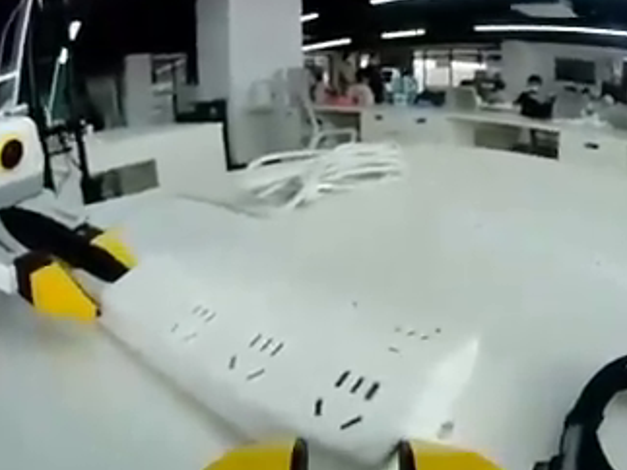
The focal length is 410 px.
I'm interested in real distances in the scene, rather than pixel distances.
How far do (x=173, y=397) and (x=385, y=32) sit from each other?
582.5cm

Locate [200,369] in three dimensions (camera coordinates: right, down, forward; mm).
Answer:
(-53, 61, 177)

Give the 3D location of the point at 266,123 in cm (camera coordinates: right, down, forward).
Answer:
(-53.4, -125.6, 449.7)

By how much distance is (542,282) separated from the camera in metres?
0.267

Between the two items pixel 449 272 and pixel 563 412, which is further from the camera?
pixel 449 272

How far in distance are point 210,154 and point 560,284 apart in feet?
6.673

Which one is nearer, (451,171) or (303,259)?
(303,259)

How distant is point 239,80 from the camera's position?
14.238ft

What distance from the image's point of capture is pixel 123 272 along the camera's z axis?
257 millimetres

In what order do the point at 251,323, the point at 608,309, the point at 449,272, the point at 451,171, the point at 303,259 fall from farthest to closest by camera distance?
the point at 451,171
the point at 303,259
the point at 449,272
the point at 608,309
the point at 251,323

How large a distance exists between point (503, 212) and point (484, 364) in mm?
298

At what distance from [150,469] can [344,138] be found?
10.258ft

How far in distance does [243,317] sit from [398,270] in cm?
14.0

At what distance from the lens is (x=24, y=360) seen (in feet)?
0.669

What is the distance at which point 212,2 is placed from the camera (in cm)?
432.6

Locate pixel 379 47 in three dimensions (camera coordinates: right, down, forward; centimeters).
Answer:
(85.3, -258.8, 518.6)

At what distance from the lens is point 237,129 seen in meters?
4.445

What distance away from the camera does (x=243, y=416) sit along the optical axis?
158 millimetres

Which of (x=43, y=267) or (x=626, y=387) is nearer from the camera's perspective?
(x=626, y=387)

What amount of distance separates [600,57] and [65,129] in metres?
4.982

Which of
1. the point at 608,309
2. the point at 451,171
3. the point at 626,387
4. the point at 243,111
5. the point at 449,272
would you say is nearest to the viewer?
the point at 626,387

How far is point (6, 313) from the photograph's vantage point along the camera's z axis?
10.33 inches

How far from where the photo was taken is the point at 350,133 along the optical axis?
312.3 centimetres
